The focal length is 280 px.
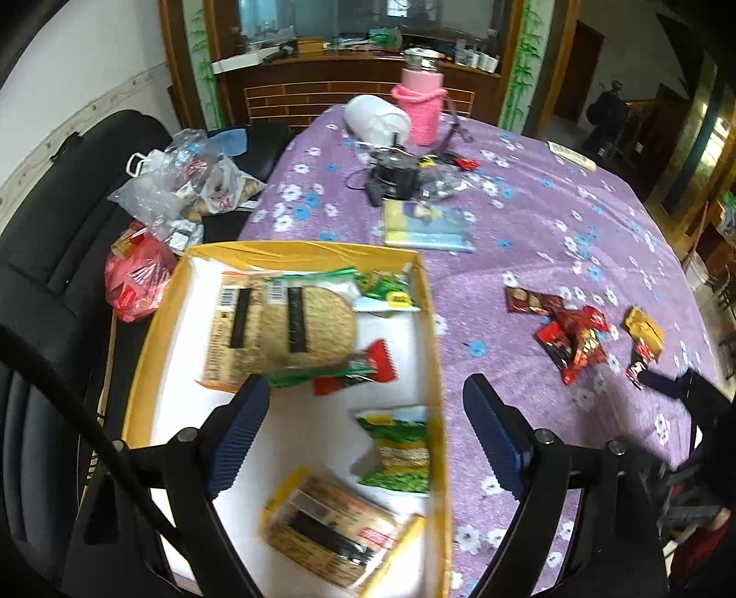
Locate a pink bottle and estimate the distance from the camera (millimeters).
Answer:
[421,111], 388 millimeters

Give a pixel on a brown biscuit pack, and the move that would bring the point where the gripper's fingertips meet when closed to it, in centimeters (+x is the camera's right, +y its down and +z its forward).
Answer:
(341, 529), offset (-1.6, 11.3, 1.1)

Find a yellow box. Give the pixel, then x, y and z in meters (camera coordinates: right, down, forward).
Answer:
[299, 251], at (-0.061, -0.048, 0.253)

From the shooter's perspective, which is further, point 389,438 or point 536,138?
point 536,138

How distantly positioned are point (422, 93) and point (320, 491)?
526 millimetres

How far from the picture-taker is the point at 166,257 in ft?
2.021

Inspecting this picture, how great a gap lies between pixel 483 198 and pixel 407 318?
0.247 meters

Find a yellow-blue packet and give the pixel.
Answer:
[428,226]

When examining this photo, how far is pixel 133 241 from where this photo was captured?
56.9 cm

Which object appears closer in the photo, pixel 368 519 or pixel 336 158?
pixel 368 519

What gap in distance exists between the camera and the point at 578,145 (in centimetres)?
231.0

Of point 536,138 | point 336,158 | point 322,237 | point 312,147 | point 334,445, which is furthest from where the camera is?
point 536,138

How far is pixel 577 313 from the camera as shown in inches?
9.51

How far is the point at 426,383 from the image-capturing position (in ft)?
0.676

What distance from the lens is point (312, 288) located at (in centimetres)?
23.4

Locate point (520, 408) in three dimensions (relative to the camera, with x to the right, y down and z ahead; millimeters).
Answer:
(140, 94, 215)

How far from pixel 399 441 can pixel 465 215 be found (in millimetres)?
297

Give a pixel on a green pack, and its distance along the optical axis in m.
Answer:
(400, 456), 0.170 m

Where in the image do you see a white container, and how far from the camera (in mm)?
(377, 120), 368 mm

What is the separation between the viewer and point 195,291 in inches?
9.67

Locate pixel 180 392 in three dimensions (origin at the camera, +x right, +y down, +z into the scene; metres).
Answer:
(-0.159, 0.076, 0.197)

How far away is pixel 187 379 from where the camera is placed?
20.4 cm

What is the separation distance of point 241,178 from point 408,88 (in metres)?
0.670
